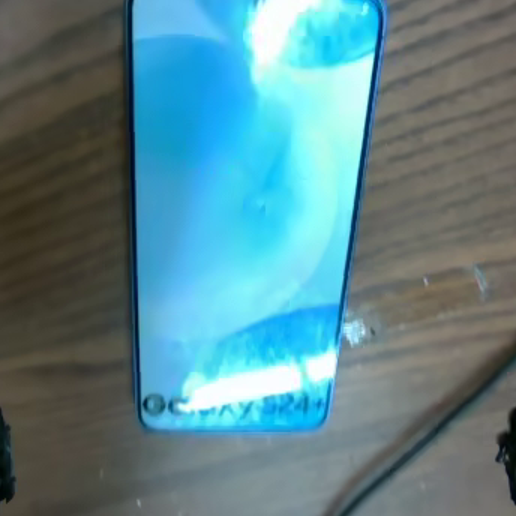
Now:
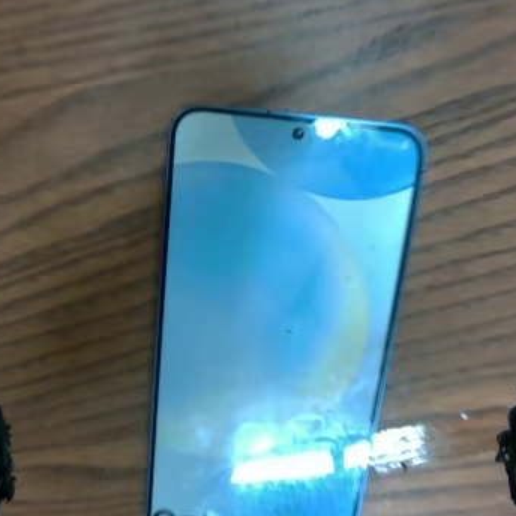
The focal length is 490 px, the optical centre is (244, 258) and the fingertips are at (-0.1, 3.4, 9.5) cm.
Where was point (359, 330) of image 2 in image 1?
[326, 205]
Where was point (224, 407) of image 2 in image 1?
[200, 295]
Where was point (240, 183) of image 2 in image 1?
[201, 57]
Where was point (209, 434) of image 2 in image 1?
[189, 323]
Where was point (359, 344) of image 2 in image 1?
[326, 219]
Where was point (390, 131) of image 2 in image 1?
out of view
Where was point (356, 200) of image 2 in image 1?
[318, 68]
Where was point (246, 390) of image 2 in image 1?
[221, 276]
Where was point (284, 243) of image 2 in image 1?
[247, 121]
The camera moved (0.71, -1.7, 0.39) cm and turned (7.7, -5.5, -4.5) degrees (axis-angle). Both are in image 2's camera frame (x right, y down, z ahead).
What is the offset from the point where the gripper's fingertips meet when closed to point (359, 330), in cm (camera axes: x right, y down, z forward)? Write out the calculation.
In image 1: (326, 205)
Lens distortion: small
Corrected for the turn = (326, 205) rotated by (-7.7, 5.5, 4.5) degrees = (376, 279)
Disparity in y = 279 − 330 = -51 px
Pixels from centre = 279 − 258 = 21 px
Depth = (focal length × move down − pixels from centre × move ahead) ÷ disparity = (490 × (-1.7) − 21 × 0.39) ÷ (-51) = (-833 − 8.19) ÷ (-51) = -841.19 ÷ (-51) = 16.5 cm
Right of the camera = (x − centre x) × depth ÷ focal length = (359 − 244) × 16.5 ÷ 490 = 3.9 cm
Down from the camera = (y − centre y) × depth ÷ focal length = (330 − 258) × 16.5 ÷ 490 = 2.4 cm
Offset = (right, down, depth) − fingertips = (3.9, 2.4, 16.5) − (-0.1, 3.4, 9.5) = (4.0, -1.0, 7.0) cm
Would the fingertips close on that exact spot? no
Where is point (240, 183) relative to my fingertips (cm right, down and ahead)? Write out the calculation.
In image 1: (201, 57)
Lens distortion: small
Corrected for the turn = (201, 57) rotated by (-7.7, 5.5, 4.5) degrees = (262, 130)
Disparity in y = 130 − 183 = -53 px
Pixels from centre = 130 − 258 = -128 px
Depth = (focal length × move down − pixels from centre × move ahead) ÷ disparity = (490 × (-1.7) − (-128) × 0.39) ÷ (-53) = (-833 − (-49.92)) ÷ (-53) = -783.08 ÷ (-53) = 14.8 cm
Right of the camera = (x − centre x) × depth ÷ focal length = (240 − 244) × 14.8 ÷ 490 = -0.1 cm
Down from the camera = (y − centre y) × depth ÷ focal length = (183 − 258) × 14.8 ÷ 490 = -2.3 cm
Offset = (right, down, depth) − fingertips = (-0.1, -2.3, 14.8) − (-0.1, 3.4, 9.5) = (0.0, -5.7, 5.3) cm
Would the fingertips close on that exact spot? no
